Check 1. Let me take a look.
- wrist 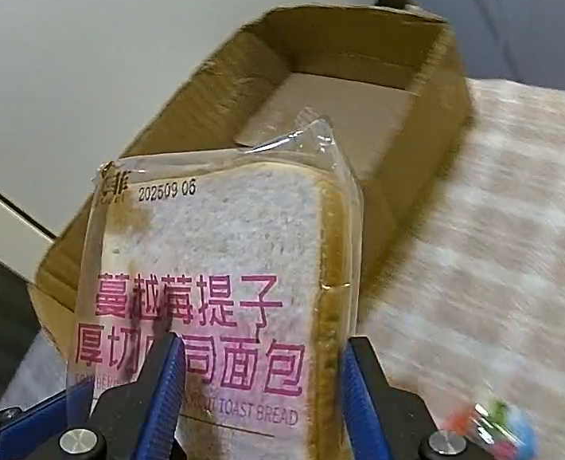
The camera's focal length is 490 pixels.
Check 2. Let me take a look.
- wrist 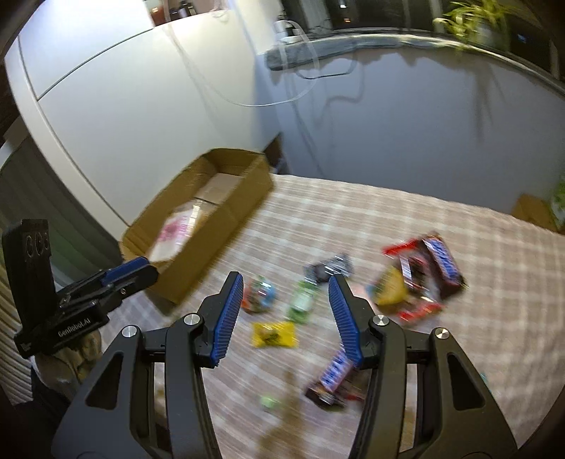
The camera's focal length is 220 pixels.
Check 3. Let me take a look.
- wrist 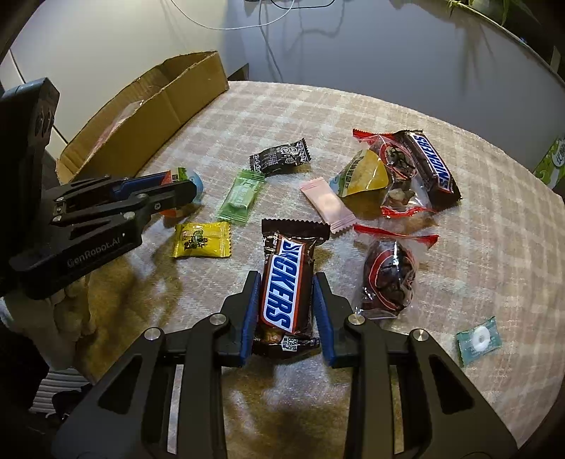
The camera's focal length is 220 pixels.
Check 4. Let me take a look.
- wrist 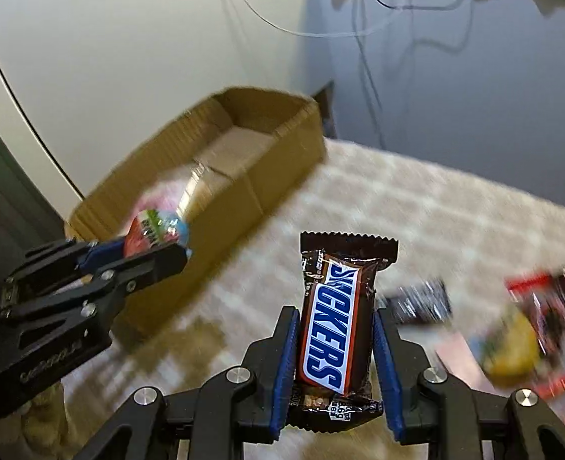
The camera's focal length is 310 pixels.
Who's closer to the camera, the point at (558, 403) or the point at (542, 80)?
The point at (558, 403)
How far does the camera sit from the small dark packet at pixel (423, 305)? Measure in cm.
18.1 centimetres
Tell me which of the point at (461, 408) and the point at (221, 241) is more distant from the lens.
The point at (221, 241)
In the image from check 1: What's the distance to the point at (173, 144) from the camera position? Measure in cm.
33.1 centimetres
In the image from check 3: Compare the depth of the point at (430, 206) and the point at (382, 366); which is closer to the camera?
The point at (382, 366)
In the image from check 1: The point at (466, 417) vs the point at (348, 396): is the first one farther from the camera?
Yes
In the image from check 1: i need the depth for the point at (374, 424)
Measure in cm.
8.2 centimetres
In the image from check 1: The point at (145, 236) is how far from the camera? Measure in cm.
14.0 centimetres
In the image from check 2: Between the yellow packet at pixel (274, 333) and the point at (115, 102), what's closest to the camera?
The yellow packet at pixel (274, 333)
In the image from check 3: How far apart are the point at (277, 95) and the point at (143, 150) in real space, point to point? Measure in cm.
17.5 centimetres
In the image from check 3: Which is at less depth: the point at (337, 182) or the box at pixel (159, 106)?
The point at (337, 182)
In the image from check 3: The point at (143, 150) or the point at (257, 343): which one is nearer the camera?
The point at (257, 343)
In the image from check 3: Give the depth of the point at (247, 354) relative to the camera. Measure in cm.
6.7 centimetres
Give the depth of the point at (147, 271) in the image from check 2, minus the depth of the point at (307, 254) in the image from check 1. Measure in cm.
4.6 centimetres
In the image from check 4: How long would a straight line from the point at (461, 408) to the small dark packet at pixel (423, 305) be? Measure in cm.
13.5 centimetres
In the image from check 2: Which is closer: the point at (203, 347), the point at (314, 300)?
The point at (203, 347)
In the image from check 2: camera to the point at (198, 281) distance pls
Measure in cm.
28.3 centimetres
